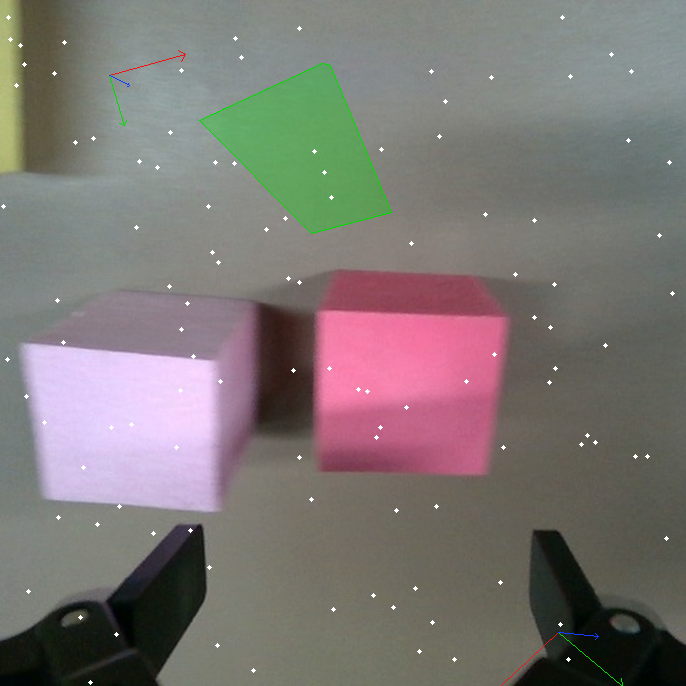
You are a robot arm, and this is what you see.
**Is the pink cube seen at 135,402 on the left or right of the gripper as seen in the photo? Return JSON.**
{"estimate": "left"}

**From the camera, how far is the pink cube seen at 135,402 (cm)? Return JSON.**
{"estimate_cm": 17.9}

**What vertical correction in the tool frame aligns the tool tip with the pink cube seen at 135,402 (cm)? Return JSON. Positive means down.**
{"down_cm": -4.3}

